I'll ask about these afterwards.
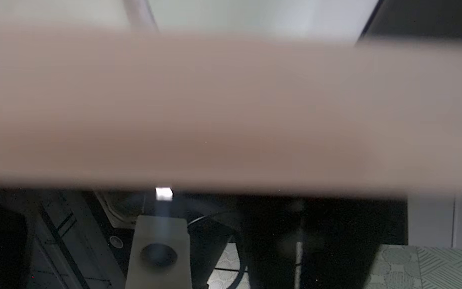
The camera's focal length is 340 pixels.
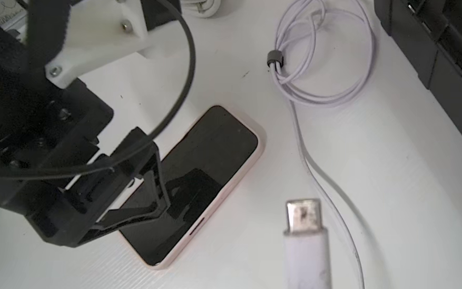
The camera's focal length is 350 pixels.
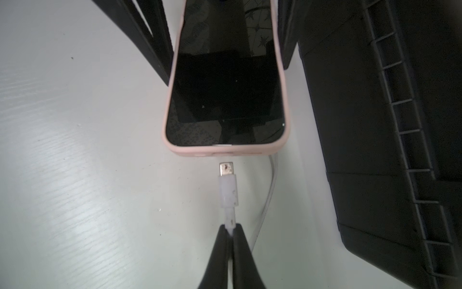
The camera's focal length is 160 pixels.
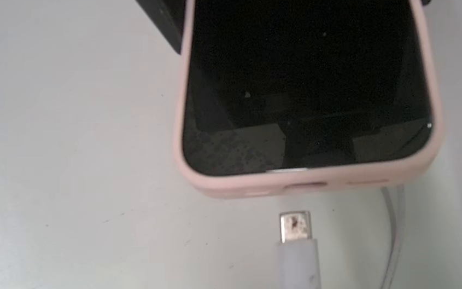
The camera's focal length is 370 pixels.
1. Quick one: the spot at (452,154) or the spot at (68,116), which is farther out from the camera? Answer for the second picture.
The spot at (452,154).
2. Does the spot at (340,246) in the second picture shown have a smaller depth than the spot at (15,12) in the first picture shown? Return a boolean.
False
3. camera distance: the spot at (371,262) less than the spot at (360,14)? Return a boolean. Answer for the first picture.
True
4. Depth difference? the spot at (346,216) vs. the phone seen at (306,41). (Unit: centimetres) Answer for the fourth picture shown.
10.6 centimeters.
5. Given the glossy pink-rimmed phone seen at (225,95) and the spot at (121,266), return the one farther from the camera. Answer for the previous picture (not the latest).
The spot at (121,266).
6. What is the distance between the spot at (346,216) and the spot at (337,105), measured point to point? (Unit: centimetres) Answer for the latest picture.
13.0 centimeters.
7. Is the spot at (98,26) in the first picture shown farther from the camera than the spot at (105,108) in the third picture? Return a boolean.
False
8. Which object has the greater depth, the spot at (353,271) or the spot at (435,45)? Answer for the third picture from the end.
The spot at (353,271).
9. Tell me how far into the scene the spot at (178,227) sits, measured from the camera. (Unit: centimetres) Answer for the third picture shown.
17.1 centimeters.
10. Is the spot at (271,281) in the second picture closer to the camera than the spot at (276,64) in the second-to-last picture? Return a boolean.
False
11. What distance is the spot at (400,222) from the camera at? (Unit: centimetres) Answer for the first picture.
6.6 centimeters.
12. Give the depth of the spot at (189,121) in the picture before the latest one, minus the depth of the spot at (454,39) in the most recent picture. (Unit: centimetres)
-15.0 centimeters.
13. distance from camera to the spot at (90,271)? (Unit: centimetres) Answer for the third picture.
14.1 centimeters.
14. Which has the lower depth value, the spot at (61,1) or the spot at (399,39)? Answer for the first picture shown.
The spot at (61,1).
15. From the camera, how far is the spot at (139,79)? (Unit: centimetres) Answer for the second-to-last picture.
17.4 centimeters.
